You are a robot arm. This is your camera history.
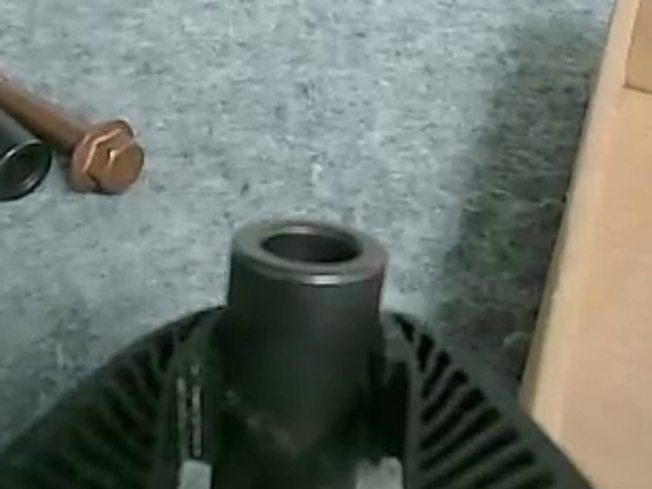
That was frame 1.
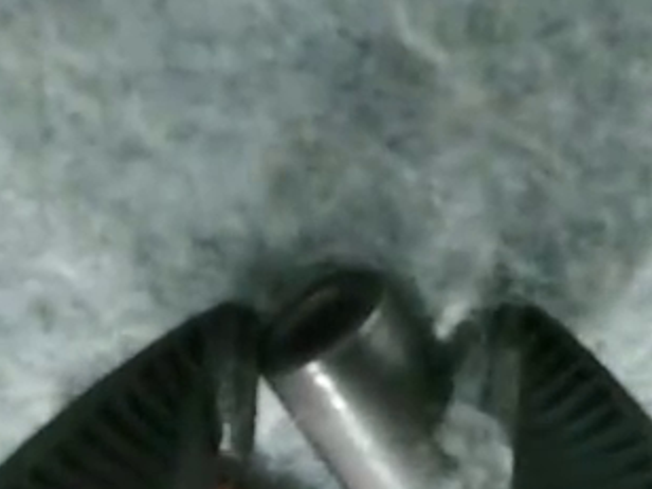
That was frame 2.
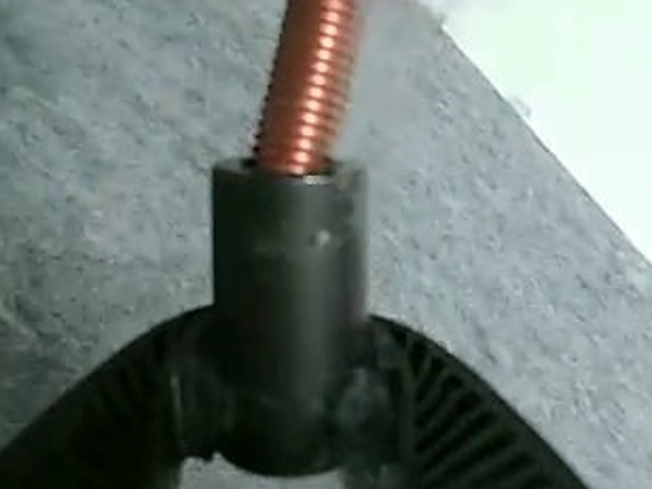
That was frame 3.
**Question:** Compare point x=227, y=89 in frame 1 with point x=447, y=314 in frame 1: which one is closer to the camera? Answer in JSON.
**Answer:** {"answer": "point x=447, y=314 in frame 1"}

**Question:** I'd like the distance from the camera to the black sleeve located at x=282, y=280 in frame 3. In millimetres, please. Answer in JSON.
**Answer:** {"answer_mm": 104}

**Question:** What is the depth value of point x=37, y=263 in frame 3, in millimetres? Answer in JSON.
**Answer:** {"answer_mm": 221}

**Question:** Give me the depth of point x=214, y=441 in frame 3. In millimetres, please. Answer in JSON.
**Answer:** {"answer_mm": 108}

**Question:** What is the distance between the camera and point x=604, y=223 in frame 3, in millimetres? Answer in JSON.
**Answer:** {"answer_mm": 443}

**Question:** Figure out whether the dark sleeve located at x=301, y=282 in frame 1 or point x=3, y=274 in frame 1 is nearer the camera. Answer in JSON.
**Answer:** {"answer": "dark sleeve located at x=301, y=282 in frame 1"}

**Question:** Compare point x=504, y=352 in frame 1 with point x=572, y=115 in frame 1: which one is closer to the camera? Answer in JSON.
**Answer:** {"answer": "point x=504, y=352 in frame 1"}

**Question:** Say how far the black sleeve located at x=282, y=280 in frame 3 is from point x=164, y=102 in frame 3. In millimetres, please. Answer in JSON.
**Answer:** {"answer_mm": 196}

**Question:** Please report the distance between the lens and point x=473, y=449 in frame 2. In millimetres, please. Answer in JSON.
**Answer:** {"answer_mm": 124}

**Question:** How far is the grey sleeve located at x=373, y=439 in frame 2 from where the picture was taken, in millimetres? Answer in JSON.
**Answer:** {"answer_mm": 115}

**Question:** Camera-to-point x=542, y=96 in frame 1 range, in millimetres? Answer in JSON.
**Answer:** {"answer_mm": 279}

